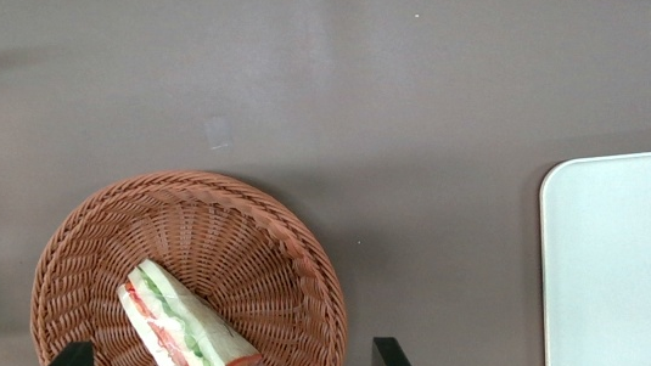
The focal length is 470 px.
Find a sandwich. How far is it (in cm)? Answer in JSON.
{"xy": [186, 334], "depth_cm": 39.8}
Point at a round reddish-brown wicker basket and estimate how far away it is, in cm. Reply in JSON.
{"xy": [274, 241], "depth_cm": 44.9}
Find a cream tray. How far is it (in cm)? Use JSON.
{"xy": [602, 290], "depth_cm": 44.4}
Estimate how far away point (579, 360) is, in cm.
45.6
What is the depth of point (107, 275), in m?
0.461
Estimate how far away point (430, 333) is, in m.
0.471
